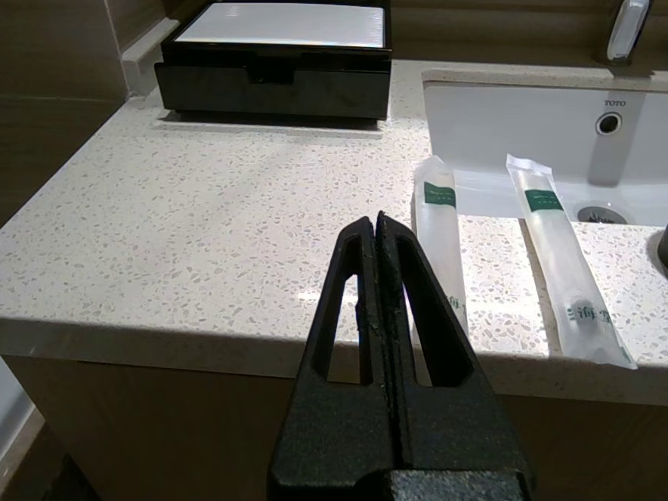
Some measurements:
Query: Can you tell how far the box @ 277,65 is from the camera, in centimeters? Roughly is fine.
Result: 46 cm
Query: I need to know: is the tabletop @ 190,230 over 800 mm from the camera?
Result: no
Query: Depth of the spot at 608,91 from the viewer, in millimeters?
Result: 584 mm
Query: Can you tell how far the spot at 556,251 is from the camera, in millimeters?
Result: 317 mm
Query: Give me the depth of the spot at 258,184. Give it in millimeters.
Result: 396 mm
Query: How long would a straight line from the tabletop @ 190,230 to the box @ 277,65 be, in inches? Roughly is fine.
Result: 8 in
